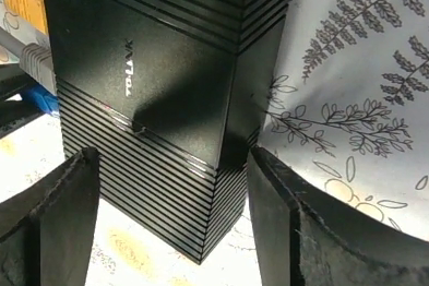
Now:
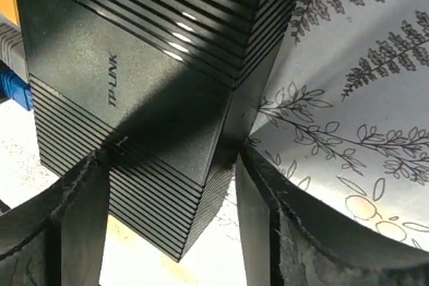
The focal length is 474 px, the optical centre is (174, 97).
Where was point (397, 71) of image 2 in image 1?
[342, 47]
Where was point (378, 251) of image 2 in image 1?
on the gripper
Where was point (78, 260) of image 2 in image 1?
on the gripper
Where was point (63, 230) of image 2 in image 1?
on the gripper
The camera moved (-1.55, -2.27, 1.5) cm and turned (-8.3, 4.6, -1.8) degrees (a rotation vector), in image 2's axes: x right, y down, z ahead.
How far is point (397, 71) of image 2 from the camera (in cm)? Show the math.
Match in image 1: (342, 47)
Lens distortion: small
With the camera's turn undone = (342, 47) rotated by (8.3, -4.6, 1.8) degrees = (306, -17)
Disparity in x = 306 - 397 = -91 px
Pixels from centre = 306 - 174 = 132 px
Depth = (focal length · move right - pixels from centre · move ahead) / disparity = (474 · (-1.55) - 132 · 1.5) / (-91) = (-734.7 - 198) / (-91) = -932.7 / (-91) = 10.2 cm
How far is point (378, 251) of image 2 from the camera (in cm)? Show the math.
Match in image 1: it moves with the camera, so can't triangulate
Depth ≈ 6.8 cm
